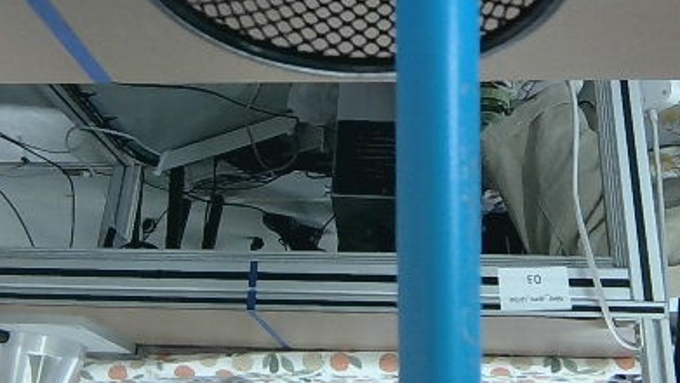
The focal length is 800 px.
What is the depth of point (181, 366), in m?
0.966
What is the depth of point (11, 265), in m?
0.846
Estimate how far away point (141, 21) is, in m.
0.449
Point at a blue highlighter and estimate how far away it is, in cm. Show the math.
Pixel: (439, 230)
Edges: (396, 251), (480, 250)
Size in the image = sqrt((480 - 396)^2 + (251 - 250)^2) = 84 px
Real size: about 1.2 cm
Distance = focal length * real size / size in the image = 800 * 1.2 / 84 = 11.4 cm
